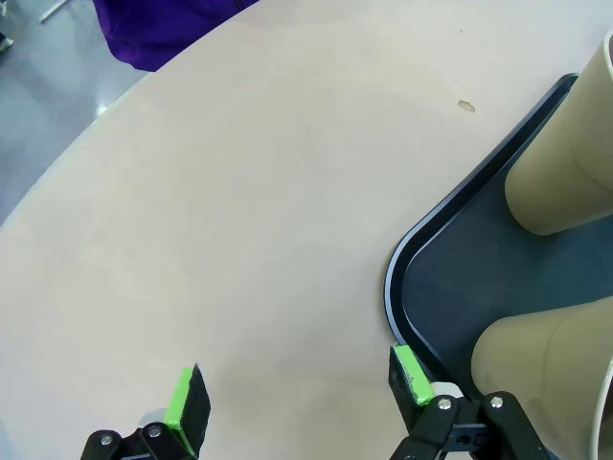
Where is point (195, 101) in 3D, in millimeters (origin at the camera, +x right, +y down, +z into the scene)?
(-92, -118, 280)

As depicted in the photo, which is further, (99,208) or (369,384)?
(99,208)

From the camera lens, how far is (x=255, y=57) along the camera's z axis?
0.931ft

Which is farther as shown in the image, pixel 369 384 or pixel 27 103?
pixel 27 103

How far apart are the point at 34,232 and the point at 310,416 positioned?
303mm

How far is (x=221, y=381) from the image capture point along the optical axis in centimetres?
23.2

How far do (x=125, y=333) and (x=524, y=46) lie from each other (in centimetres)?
45.8

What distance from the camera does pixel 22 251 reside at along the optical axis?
270 mm

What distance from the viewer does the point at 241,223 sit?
25.3 cm

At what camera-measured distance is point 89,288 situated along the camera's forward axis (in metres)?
0.26

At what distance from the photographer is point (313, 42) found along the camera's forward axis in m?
0.28

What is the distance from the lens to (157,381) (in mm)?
236

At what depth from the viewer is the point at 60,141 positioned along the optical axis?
4.608 feet

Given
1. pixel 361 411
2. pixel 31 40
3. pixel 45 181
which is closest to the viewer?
pixel 361 411

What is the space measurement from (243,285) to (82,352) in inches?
6.27

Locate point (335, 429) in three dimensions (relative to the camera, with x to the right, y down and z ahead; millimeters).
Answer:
(24, 136, 219)

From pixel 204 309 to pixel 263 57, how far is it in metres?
0.22

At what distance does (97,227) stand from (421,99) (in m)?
0.30

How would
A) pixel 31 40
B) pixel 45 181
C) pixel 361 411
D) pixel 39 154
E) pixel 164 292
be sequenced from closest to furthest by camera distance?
pixel 361 411, pixel 164 292, pixel 45 181, pixel 39 154, pixel 31 40

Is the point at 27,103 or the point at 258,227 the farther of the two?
the point at 27,103

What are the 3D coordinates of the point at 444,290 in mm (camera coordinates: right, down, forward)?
(99, 38, 224)

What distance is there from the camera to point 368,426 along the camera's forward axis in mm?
217

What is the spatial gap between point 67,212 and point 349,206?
252 millimetres
